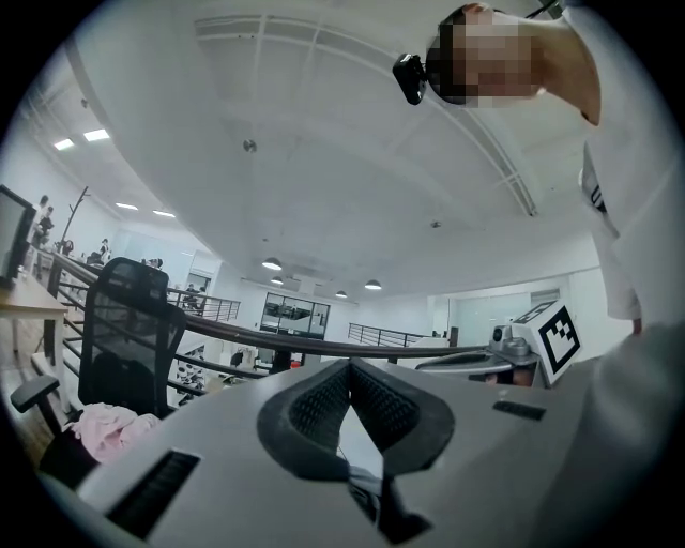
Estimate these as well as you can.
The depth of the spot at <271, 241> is 506 cm.
